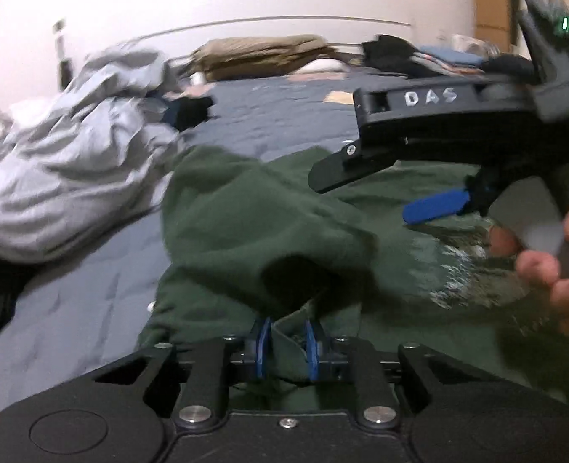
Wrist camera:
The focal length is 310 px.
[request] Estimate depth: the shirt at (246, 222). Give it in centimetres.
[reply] about 17.0 cm
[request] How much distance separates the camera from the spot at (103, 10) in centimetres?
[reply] about 117.1 cm
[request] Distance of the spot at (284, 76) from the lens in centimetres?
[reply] about 119.4 cm
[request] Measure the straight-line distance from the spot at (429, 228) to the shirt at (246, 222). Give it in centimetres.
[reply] about 16.5 cm
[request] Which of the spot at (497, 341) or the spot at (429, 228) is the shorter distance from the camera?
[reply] the spot at (497, 341)
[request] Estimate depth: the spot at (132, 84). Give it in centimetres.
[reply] about 36.4 cm
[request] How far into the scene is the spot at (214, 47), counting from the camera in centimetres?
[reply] about 115.5 cm
